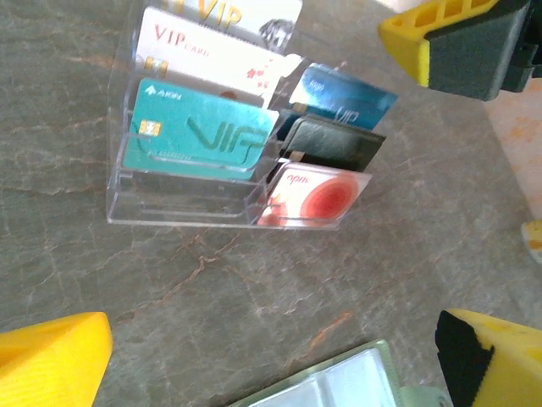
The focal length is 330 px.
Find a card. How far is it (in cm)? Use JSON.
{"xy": [196, 133], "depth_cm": 19.9}
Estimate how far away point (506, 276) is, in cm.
45.6
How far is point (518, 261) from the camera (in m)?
0.496
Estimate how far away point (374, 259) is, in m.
0.322
